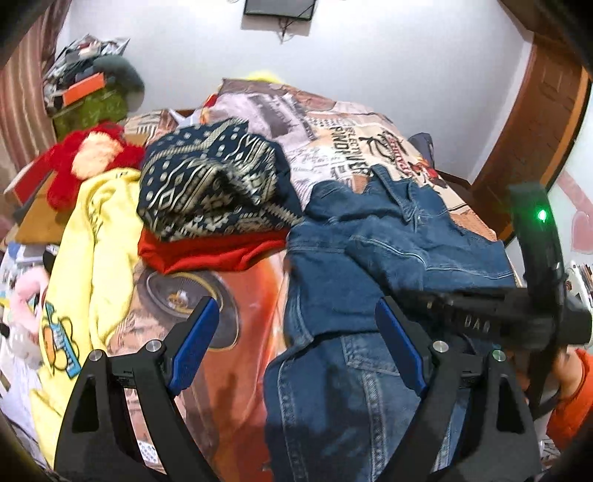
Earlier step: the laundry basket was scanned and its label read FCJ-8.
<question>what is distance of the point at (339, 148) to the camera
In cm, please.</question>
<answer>56.9 cm</answer>
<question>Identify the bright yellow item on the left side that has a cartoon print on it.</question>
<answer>It is a yellow piece of clothing with a cartoon print.</answer>
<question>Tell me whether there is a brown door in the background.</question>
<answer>Yes, there is a brown door in the background on the right.</answer>
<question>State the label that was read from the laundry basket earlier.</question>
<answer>The laundry basket's label read FCJ-8.</answer>
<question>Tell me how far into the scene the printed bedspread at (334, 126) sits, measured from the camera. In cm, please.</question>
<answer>63.1 cm</answer>
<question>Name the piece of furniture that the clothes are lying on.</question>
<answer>A bed</answer>
